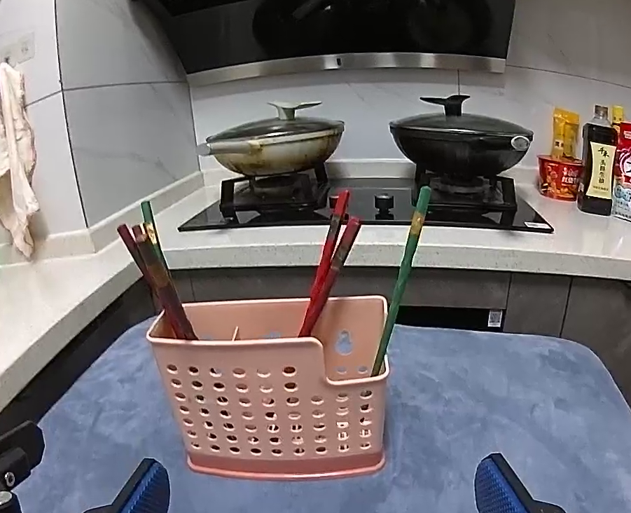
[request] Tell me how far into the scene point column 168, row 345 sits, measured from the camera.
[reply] ~0.308 m
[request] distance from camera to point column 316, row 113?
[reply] ~1.229 m
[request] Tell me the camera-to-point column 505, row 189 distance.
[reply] ~0.878 m
